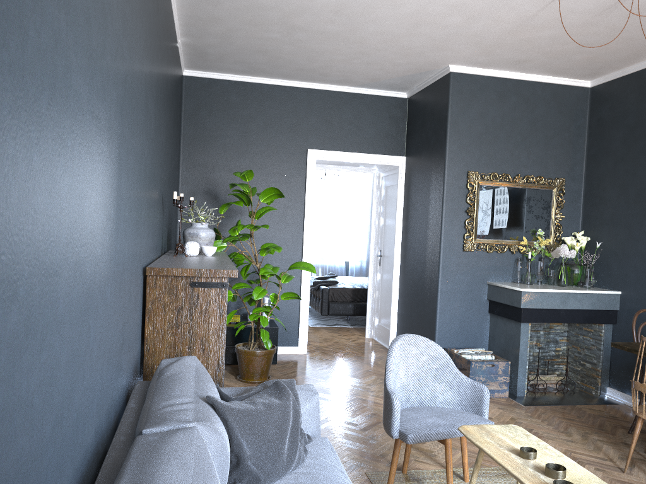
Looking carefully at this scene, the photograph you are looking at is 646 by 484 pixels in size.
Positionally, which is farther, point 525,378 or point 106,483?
point 525,378

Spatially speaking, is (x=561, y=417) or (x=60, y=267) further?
(x=561, y=417)

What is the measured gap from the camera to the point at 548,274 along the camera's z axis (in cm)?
538

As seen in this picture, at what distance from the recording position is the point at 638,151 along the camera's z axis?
4931 millimetres

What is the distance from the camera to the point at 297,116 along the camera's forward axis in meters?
6.14

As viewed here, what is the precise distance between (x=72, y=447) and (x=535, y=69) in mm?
5166

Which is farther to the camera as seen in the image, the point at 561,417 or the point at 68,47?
the point at 561,417

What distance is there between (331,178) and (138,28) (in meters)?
8.66

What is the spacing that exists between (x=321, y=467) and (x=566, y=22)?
3594 millimetres

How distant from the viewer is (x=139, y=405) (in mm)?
2184

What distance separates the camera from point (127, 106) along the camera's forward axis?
206cm

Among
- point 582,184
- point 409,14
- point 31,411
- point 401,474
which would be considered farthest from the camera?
point 582,184

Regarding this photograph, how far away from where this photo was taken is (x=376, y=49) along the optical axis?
4.90 m

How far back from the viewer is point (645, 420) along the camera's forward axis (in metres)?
4.47

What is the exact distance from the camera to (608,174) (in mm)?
5285

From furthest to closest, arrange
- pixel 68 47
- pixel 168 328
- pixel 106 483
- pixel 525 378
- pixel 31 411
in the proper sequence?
pixel 525 378
pixel 168 328
pixel 106 483
pixel 68 47
pixel 31 411

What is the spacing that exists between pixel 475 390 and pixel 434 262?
2.41 metres

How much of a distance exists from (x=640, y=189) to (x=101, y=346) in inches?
188

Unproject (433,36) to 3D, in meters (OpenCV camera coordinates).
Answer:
(0.89, -1.73, 4.51)

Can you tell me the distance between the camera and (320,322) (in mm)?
8369

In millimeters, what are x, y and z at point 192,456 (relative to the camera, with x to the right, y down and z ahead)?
(-349, 552, 1500)

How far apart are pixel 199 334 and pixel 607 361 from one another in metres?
4.00

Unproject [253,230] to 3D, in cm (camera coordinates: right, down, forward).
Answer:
(-62, -18, 501)
